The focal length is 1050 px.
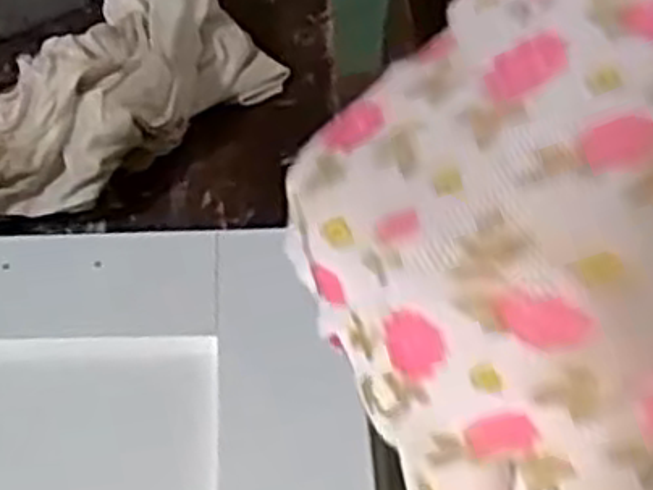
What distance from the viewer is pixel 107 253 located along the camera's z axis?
35.3cm

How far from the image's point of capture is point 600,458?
14.7cm

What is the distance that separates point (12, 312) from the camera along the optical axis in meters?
0.334

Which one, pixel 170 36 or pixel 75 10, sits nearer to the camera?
pixel 170 36

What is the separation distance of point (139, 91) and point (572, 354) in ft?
1.149

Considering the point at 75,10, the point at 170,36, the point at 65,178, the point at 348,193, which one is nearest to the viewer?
the point at 348,193

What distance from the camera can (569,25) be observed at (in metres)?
0.166

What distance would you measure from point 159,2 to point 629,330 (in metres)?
0.401

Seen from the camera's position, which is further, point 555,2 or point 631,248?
point 555,2

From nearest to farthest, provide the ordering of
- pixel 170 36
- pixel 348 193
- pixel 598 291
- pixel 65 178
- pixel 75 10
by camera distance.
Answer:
pixel 598 291
pixel 348 193
pixel 65 178
pixel 170 36
pixel 75 10

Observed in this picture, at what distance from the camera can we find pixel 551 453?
0.151 metres

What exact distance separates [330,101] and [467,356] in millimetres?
391

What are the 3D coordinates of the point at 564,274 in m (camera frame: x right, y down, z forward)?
(0.031, 0.004, 0.141)

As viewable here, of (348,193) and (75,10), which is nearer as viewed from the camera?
(348,193)

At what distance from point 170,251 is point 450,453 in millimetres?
206

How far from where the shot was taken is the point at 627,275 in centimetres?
14.0

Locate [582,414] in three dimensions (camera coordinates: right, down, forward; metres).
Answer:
(0.034, 0.023, 0.146)

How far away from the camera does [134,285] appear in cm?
34.4

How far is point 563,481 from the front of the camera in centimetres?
15.1

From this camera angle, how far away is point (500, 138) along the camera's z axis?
0.157m

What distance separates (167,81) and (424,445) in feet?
1.097

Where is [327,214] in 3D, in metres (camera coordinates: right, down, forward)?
(0.000, -0.005, 0.172)

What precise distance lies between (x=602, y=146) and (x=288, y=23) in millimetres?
438
